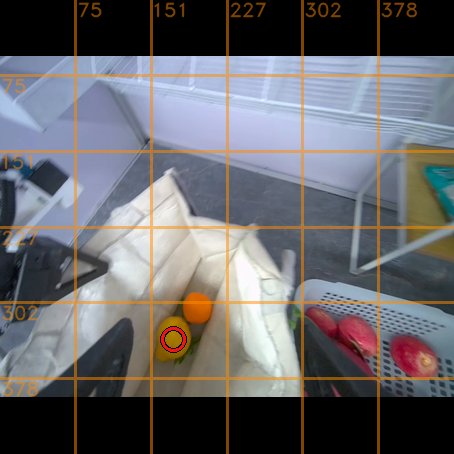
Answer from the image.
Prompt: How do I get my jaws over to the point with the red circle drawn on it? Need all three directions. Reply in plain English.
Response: Roughly 7.2 centimeters left, 26.0 centimeters down and 16.6 centimeters forward.

